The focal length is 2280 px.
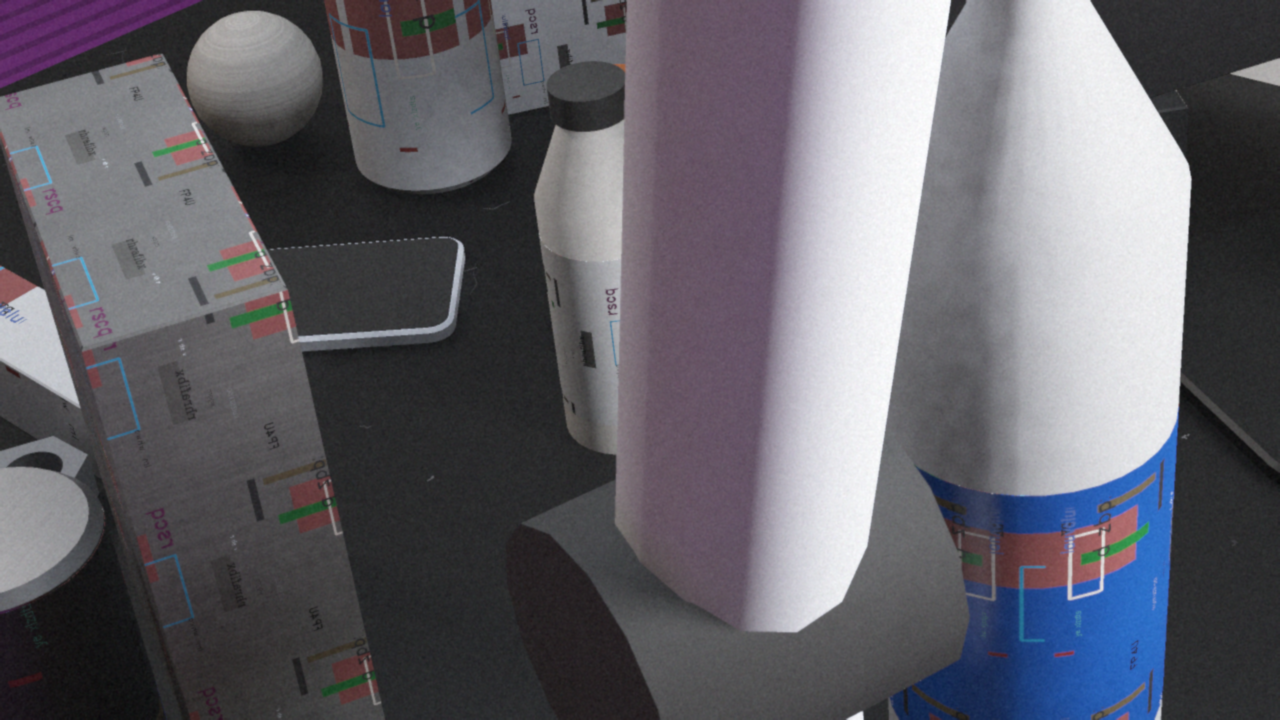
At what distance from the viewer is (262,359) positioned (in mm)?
664

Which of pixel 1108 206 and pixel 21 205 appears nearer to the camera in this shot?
pixel 1108 206

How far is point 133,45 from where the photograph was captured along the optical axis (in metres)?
1.250

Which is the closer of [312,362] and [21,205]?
[21,205]

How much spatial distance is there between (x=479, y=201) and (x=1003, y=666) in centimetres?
47.6

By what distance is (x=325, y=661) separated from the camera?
0.734 m

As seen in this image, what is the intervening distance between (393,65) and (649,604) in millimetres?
557

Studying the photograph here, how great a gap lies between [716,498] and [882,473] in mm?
71

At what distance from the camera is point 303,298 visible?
1.019 meters

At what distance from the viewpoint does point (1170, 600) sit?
2.701 ft

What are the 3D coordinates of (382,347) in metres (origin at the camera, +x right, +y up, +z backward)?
(-0.112, 0.005, -0.997)

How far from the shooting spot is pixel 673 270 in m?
0.467

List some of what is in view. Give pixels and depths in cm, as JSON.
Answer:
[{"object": "ball", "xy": [254, 78], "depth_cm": 110.3}]

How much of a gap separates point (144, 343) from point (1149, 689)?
323 mm

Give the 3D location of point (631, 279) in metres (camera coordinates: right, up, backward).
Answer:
(-0.002, 0.017, -0.486)

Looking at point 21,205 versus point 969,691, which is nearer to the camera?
point 969,691

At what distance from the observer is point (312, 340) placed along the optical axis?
3.263ft

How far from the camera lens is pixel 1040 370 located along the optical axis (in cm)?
61.4
